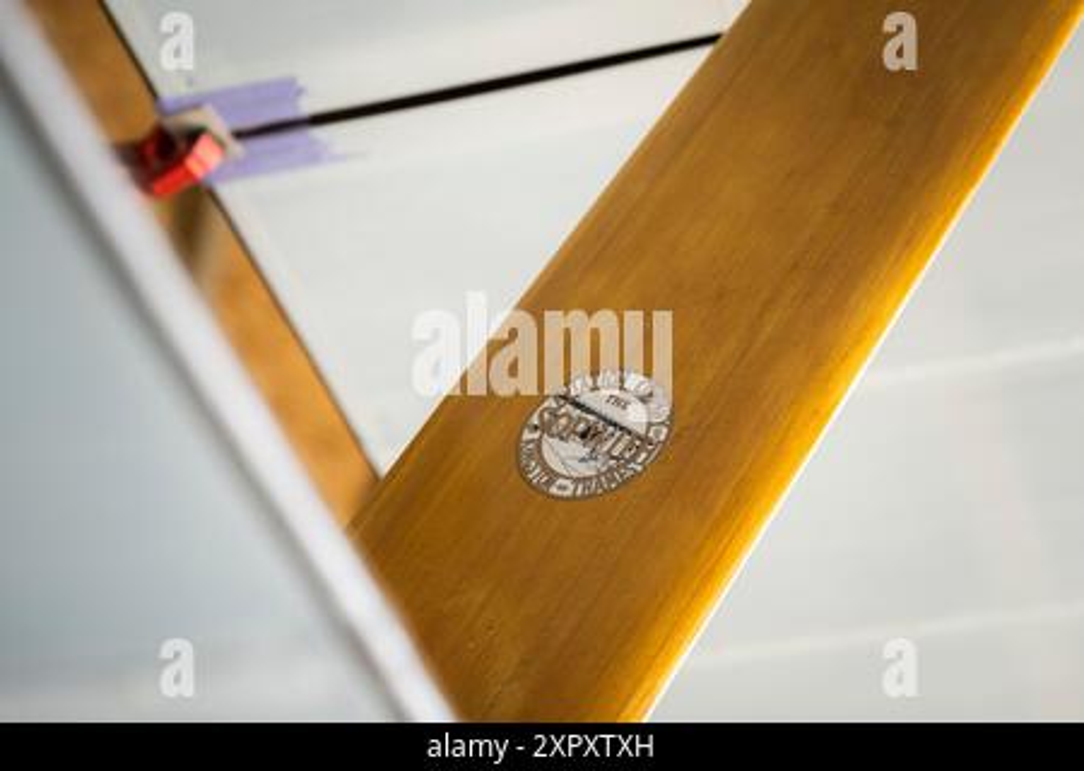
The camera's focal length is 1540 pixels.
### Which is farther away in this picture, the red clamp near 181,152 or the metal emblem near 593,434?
red clamp

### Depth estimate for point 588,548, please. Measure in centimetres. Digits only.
48.8

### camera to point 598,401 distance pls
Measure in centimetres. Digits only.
53.1

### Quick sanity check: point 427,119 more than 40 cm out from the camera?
yes

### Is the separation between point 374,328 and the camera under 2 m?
yes

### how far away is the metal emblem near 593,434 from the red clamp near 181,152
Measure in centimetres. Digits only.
26.1

